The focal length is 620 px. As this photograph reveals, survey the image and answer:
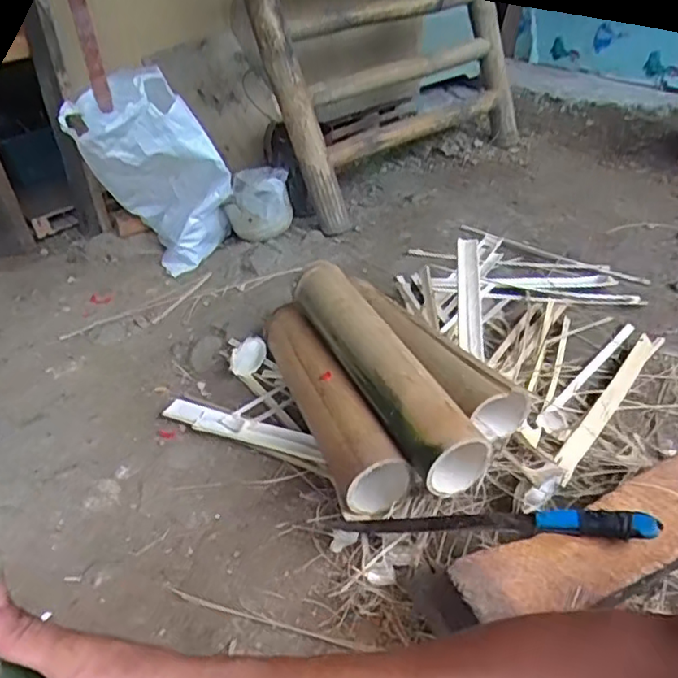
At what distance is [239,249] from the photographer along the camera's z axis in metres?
1.598

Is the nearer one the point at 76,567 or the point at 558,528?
the point at 558,528

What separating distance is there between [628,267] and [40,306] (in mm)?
1442

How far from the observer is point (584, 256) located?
5.219 ft

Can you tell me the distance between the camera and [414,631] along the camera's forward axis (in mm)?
756

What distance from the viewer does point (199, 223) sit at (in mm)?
1477

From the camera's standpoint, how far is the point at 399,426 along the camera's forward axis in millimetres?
843

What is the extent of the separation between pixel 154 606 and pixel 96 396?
488mm

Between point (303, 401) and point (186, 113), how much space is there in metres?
0.700

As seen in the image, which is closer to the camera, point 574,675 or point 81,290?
point 574,675

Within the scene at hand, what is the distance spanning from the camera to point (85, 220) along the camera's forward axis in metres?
1.703

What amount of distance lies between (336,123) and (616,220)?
35.34 inches

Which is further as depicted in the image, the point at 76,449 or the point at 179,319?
the point at 179,319

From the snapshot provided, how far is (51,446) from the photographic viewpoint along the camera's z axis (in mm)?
1064

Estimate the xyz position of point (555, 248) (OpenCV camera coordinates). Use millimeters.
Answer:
(561, -235, 1620)

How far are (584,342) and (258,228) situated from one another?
2.655 ft

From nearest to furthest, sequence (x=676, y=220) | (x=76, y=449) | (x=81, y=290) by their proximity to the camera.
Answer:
(x=76, y=449)
(x=81, y=290)
(x=676, y=220)

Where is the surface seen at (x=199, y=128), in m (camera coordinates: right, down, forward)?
(-0.296, -0.447, 1.329)

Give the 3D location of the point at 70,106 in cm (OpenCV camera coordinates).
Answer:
(-60.2, -52.0, 140.0)

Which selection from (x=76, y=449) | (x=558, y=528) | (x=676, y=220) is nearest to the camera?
(x=558, y=528)

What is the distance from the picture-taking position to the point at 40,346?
1.324 meters

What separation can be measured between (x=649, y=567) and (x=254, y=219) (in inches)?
45.69

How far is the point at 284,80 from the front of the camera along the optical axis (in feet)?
4.799
